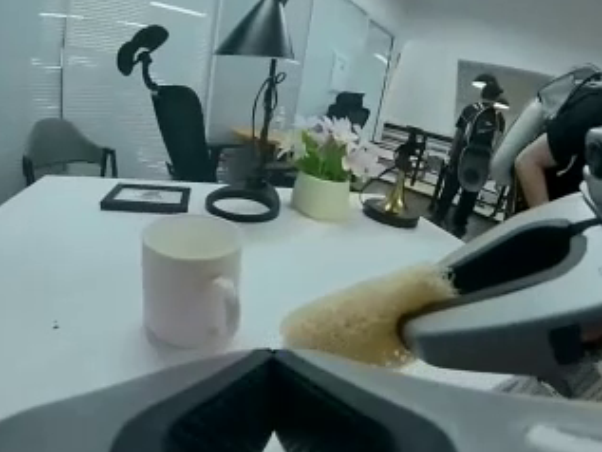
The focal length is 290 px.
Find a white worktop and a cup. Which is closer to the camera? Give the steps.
White worktop: at (18, 291), depth ≈ 23.9 cm
Cup: at (190, 278), depth ≈ 19.8 cm
Compare the depths: 19.8 < 23.9
Closer: cup
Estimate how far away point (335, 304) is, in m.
0.14
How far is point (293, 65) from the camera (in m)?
2.70
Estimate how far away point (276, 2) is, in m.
0.45
